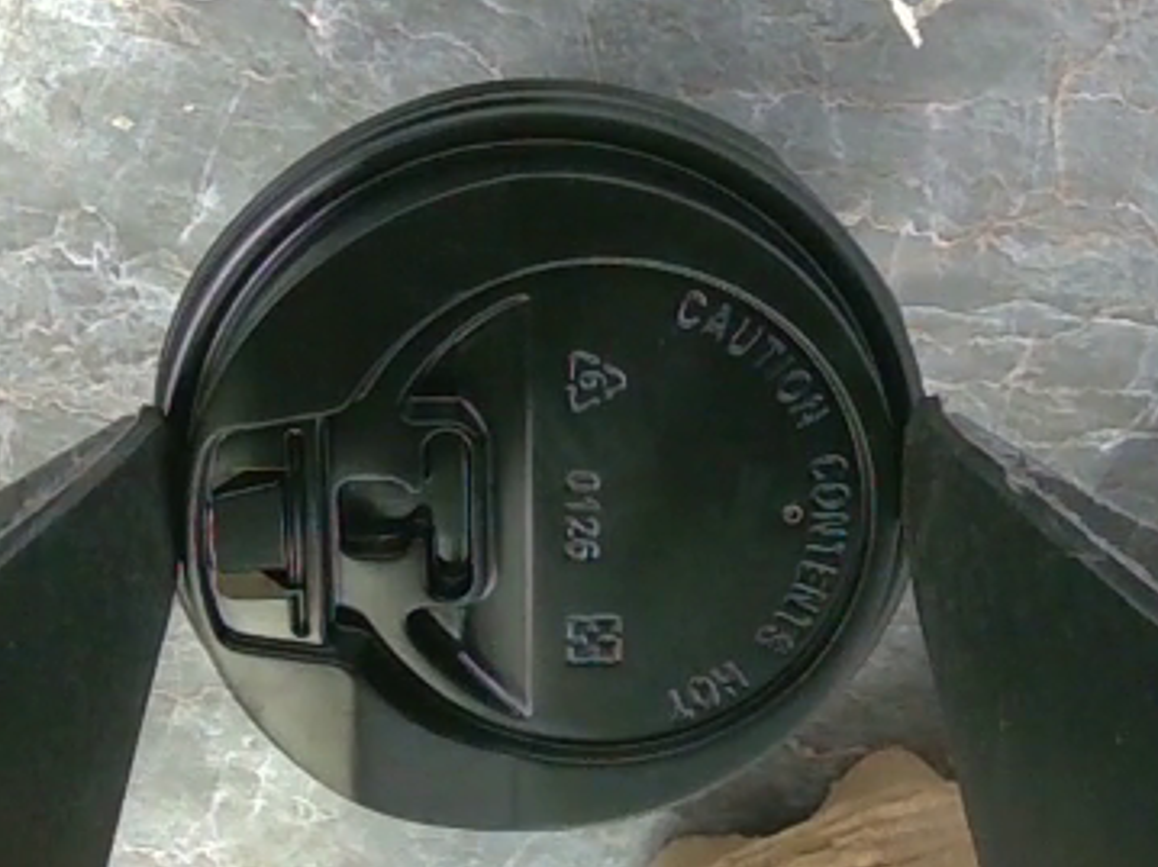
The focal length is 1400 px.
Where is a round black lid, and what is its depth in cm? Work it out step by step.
Pixel: (537, 359)
Edges: (184, 490), (900, 417)
Span in the image = sqrt((900 - 184)^2 + (490 - 417)^2) = 720 px
Physical span ≈ 7.5 cm
Depth = focal length * physical span / span in the image = 1400 * 7.5 / 720 = 14.6 cm
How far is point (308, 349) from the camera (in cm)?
13.7
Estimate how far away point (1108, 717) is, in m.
0.094
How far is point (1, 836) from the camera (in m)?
0.099
